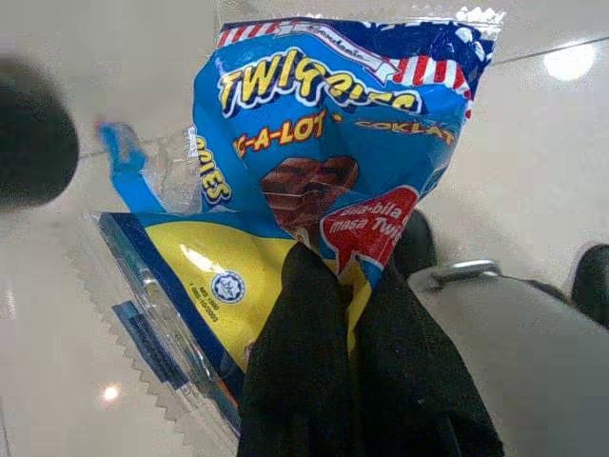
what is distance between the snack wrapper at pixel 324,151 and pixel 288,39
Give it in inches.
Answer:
1.4 in
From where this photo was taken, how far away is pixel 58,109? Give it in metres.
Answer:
0.620 m
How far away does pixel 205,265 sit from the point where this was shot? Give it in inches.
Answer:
4.3 in
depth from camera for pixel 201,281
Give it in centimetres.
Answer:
10.9 cm
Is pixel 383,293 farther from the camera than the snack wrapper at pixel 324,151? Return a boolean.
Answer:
false
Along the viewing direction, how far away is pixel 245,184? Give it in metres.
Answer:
0.118 m
